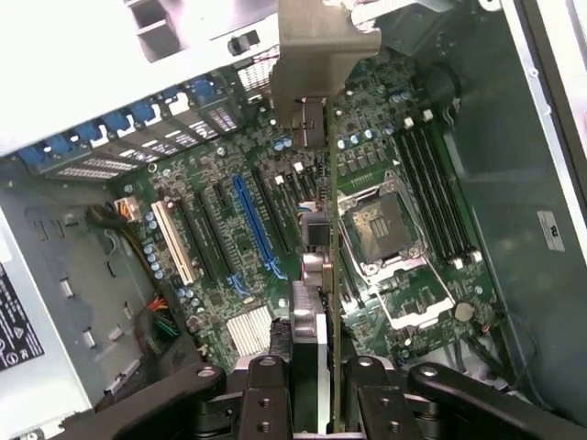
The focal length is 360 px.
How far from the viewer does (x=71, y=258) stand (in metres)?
0.265

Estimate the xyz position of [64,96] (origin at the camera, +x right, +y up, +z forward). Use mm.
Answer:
(-132, 74, 207)

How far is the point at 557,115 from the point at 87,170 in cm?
33.4

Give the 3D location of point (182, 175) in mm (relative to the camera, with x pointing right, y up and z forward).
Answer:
(-111, 49, 361)

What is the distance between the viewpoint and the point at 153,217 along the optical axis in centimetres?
35.6

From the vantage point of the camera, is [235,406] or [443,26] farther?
[443,26]

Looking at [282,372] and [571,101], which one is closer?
[282,372]

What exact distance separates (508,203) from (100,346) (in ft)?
1.096

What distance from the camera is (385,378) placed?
0.098 meters

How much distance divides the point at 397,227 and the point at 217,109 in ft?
0.684

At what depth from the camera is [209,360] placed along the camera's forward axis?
374mm

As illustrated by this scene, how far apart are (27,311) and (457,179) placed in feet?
1.225

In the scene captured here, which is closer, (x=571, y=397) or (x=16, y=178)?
(x=16, y=178)

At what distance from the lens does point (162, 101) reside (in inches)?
9.77

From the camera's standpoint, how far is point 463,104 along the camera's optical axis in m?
0.304

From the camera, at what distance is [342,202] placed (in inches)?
14.22

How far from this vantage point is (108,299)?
0.290 m
